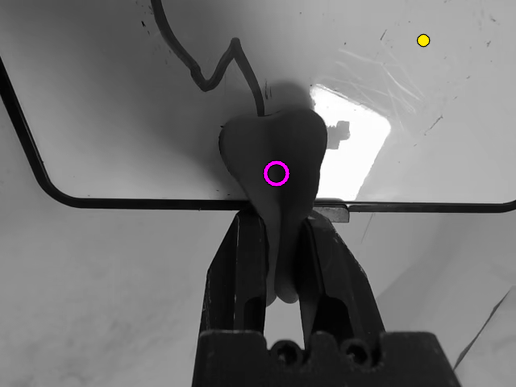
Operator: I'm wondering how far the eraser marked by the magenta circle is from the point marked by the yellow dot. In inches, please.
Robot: 2.7 inches
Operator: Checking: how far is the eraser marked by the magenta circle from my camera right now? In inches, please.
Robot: 4.2 inches
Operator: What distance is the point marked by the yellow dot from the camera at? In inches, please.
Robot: 4.2 inches
